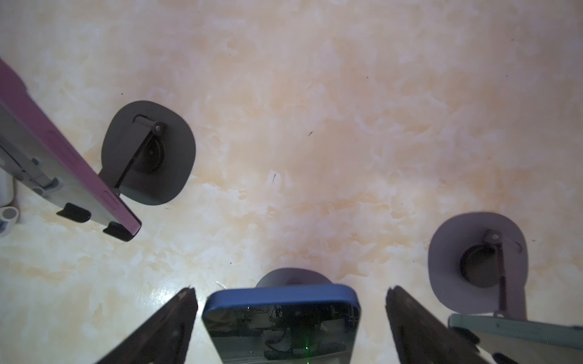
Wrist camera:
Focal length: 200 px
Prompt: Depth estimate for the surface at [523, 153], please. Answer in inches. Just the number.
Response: 6.8

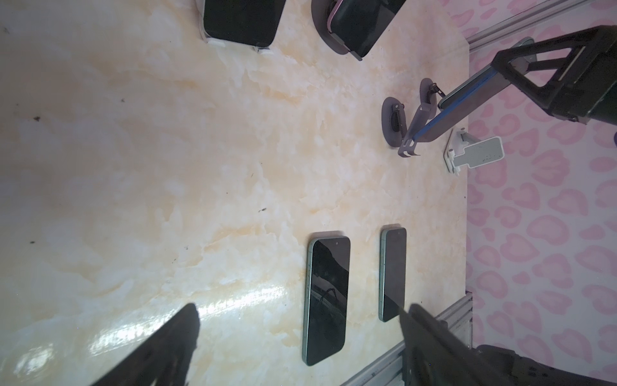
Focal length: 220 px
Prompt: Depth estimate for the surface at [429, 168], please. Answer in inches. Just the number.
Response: 19.1

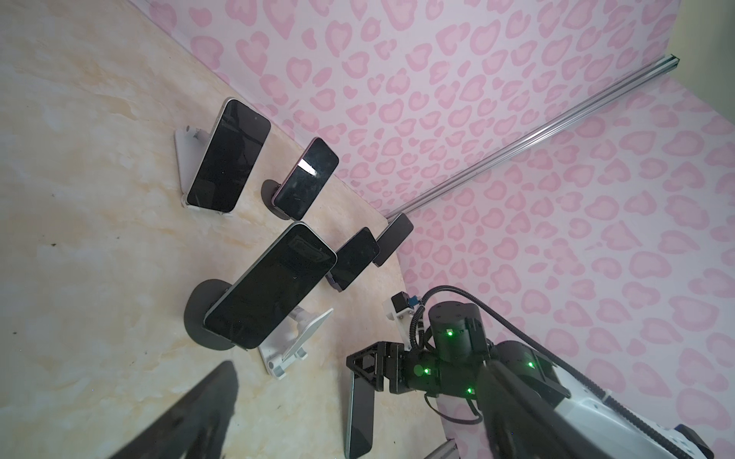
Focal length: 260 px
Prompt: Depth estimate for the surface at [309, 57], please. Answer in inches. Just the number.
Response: 22.6

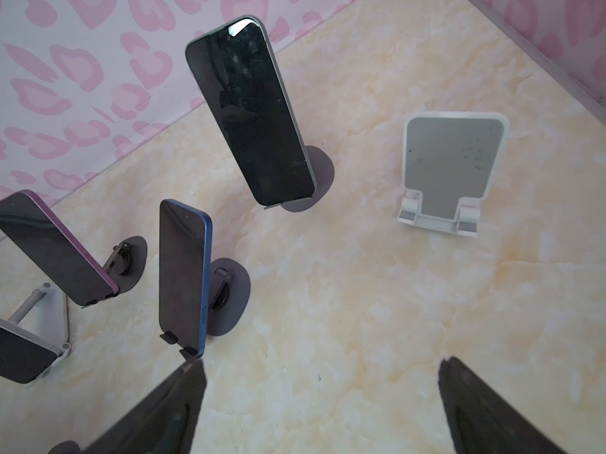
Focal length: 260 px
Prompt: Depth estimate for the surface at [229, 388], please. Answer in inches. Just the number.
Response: 10.8

